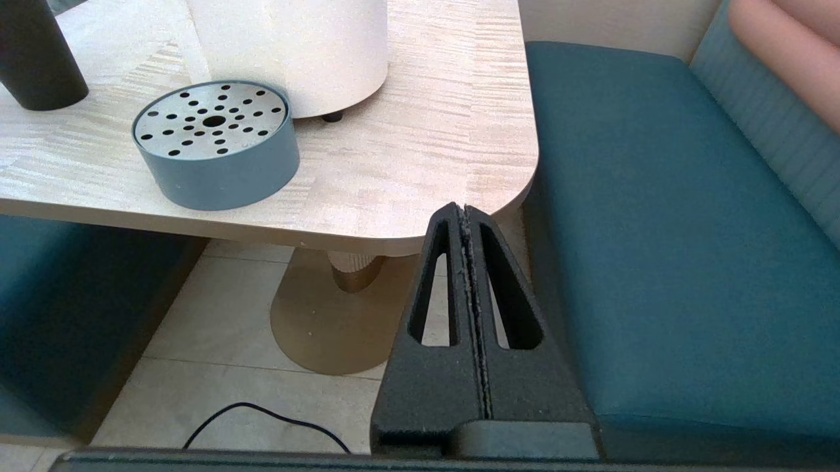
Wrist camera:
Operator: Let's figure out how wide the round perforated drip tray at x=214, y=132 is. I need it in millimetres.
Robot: My estimate is 110 millimetres.
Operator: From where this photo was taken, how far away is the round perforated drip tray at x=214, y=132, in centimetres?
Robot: 32.5 centimetres.
